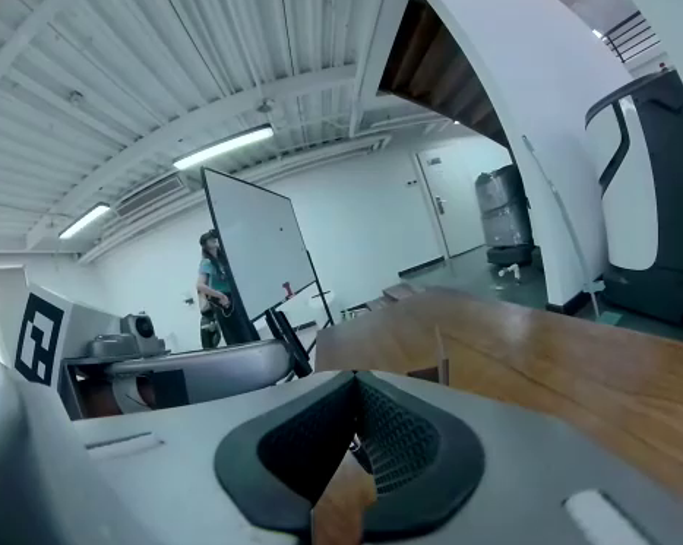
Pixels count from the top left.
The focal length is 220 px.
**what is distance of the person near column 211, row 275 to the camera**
approx. 1.98 meters

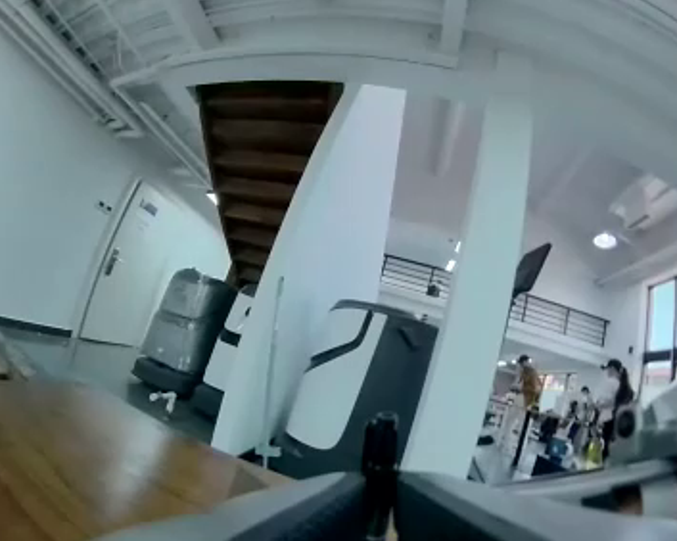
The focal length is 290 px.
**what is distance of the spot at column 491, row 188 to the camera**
approx. 1.07 meters

